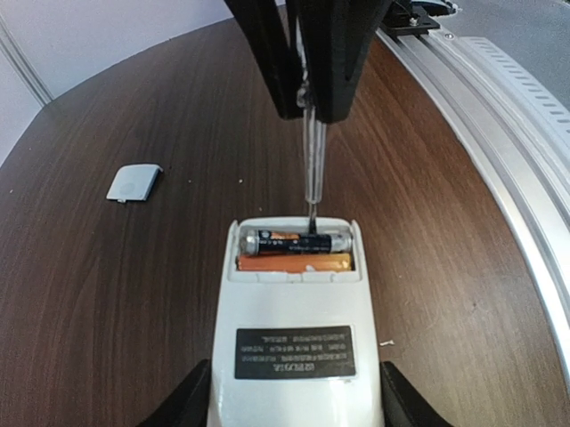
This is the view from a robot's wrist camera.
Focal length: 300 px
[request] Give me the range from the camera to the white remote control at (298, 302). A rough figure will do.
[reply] roughly 10 cm
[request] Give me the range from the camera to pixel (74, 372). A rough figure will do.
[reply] roughly 14 cm
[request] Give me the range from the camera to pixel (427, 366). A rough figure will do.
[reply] roughly 11 cm
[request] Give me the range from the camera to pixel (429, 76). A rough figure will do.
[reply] roughly 23 cm
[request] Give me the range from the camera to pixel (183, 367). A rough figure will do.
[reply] roughly 13 cm
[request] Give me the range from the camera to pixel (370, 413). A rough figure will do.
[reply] roughly 7 cm
